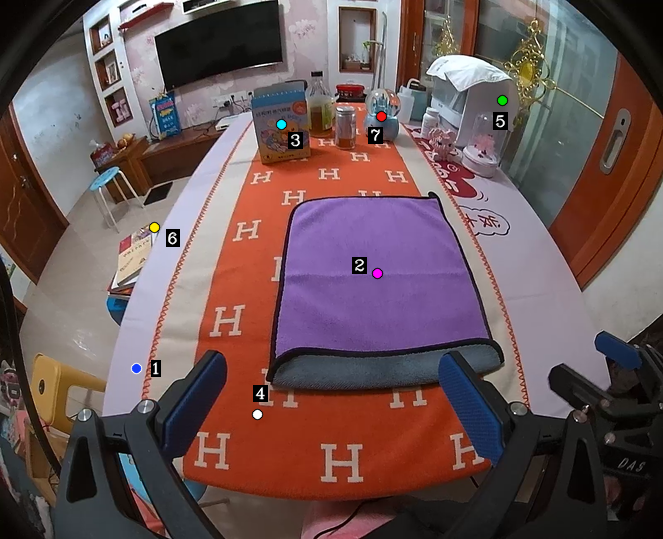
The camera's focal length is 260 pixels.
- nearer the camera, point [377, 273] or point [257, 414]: Point [257, 414].
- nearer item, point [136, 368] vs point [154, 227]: Point [136, 368].
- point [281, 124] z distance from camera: 0.493 m.
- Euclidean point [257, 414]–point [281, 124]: 0.562 m.
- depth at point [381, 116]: 0.586 m.
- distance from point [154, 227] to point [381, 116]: 1.820 m.
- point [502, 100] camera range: 0.461 m.
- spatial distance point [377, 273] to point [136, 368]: 0.393 m.
